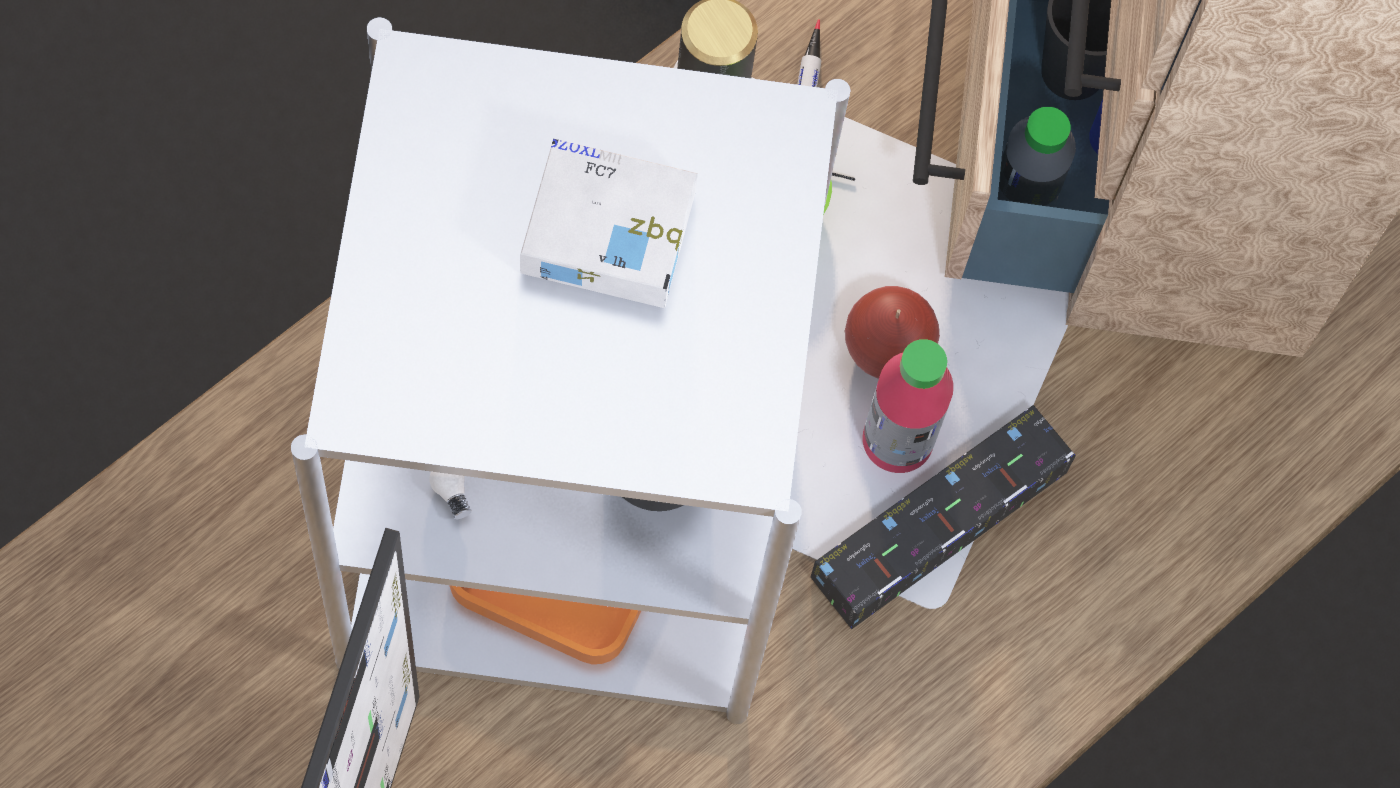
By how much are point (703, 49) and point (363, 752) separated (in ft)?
1.95

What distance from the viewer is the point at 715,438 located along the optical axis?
1.68 metres

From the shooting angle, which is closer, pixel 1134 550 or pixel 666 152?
pixel 666 152

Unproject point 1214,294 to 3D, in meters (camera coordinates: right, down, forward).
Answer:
(0.355, -0.069, 2.099)

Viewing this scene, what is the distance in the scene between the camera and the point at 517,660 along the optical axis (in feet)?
6.75

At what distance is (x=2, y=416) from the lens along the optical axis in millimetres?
3114

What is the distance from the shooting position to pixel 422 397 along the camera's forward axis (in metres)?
1.68

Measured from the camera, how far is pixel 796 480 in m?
2.13

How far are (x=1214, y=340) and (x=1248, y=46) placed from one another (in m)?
0.44

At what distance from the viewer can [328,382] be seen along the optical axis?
1.68m

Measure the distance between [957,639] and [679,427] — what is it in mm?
480

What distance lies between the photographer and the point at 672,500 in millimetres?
1671

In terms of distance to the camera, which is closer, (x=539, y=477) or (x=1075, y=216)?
(x=539, y=477)

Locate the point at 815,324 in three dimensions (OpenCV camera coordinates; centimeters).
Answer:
(8.2, -5.0, 217.0)

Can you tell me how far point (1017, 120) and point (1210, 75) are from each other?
1.373 feet

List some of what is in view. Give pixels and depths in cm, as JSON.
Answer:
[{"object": "bulb", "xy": [451, 492], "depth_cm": 185.9}]

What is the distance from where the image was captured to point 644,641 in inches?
81.36

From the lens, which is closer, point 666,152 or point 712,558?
point 666,152
